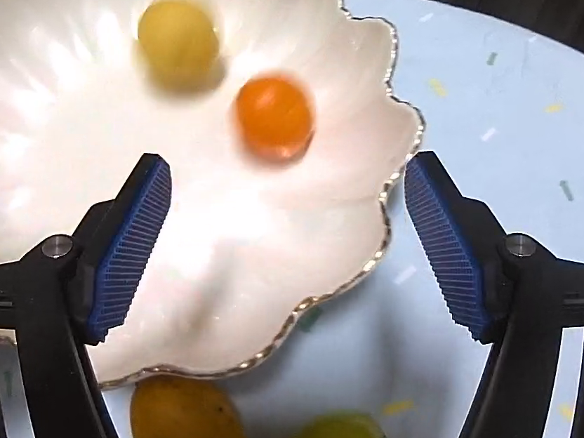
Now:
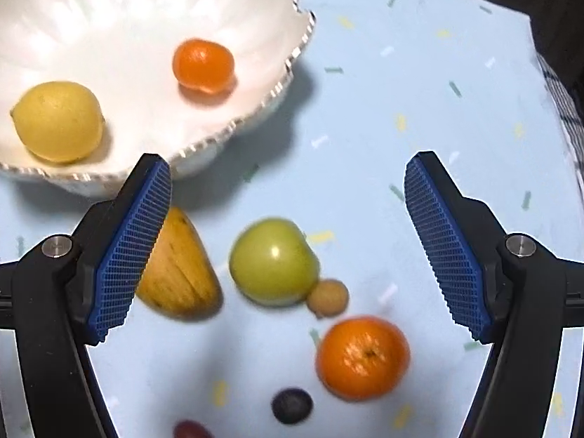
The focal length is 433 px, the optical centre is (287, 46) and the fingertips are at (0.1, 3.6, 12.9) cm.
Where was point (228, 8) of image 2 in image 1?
[287, 64]
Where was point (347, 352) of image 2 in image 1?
out of view
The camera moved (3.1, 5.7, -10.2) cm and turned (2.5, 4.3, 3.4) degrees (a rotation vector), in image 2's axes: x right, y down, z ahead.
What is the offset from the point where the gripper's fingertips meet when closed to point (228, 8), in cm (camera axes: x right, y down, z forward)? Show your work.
Same point in image 1: (287, 64)
Lens distortion: small
Without the rotation = (287, 64) rotated by (-2.5, -4.3, -3.4) degrees = (256, 84)
Disparity in y = 84 - 8 = 76 px
Pixels from centre = 84 - 46 = 38 px
Depth = (focal length * move down - pixels from centre * move ahead) / disparity = (433 * 5.7 - 38 * (-10.2)) / 76 = (2468.1 - (-387.6)) / 76 = 2855.7 / 76 = 37.6 cm
Right of the camera = (x - centre x) * depth / focal length = (228 - 287) * 37.6 / 433 = -5.1 cm
Down from the camera = (y - centre y) * depth / focal length = (8 - 46) * 37.6 / 433 = -3.3 cm
From the fingertips = (right, down, depth) - fingertips = (-5.1, -3.3, 37.6) - (0.1, 3.6, 12.9) = (-5.2, -6.9, 24.7) cm
Between the fingers? no
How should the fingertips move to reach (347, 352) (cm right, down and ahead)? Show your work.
Same point in image 1: out of view, so can't triangulate
Depth by eye ≈ 16.5 cm
Right of the camera ≈ 2.8 cm
Down from the camera ≈ 14.4 cm
From the fingertips = (right, down, depth) - fingertips = (2.8, 14.4, 16.5) - (0.1, 3.6, 12.9) = (2.7, 10.8, 3.6) cm
Between the fingers? no
